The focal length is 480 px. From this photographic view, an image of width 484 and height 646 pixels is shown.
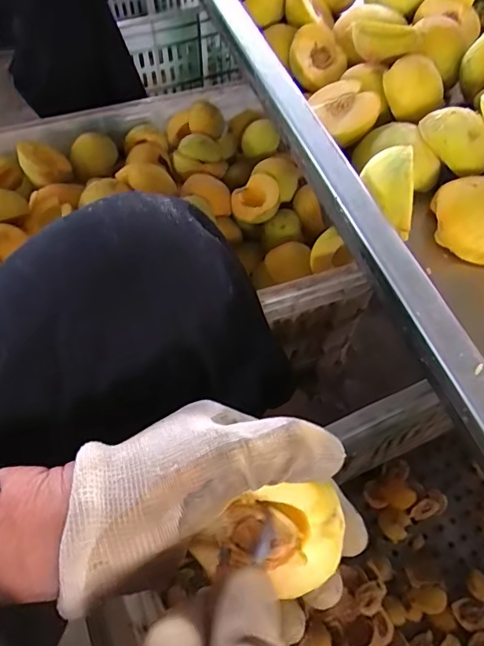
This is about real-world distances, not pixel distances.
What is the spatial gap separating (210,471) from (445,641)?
52.0 cm

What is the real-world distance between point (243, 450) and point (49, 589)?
0.094m

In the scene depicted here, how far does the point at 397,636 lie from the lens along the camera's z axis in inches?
21.28

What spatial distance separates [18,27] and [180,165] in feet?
0.878

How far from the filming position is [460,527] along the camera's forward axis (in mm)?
610

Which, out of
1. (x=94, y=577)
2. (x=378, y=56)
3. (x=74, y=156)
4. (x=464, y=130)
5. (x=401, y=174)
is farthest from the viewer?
(x=74, y=156)

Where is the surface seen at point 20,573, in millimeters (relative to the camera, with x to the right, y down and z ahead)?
(-85, 96, 184)

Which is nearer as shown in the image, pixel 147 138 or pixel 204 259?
pixel 204 259

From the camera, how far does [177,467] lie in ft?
0.607

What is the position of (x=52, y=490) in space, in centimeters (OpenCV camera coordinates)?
(-7.5, 6.6, 18.9)

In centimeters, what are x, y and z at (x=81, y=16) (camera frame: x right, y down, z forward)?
(-21.5, -41.1, 64.2)

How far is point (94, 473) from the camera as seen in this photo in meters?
0.186

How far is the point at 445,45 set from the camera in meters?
0.409

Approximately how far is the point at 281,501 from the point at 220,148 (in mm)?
547

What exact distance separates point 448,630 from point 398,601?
0.188 feet

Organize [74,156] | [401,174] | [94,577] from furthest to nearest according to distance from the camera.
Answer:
[74,156]
[401,174]
[94,577]

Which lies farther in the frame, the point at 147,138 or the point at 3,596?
the point at 147,138

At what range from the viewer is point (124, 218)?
9.36 inches

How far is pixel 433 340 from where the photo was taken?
0.809 ft

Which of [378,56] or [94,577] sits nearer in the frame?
[94,577]

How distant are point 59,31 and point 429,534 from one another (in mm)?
825

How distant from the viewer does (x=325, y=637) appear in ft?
1.725

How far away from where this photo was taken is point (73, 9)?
620 millimetres
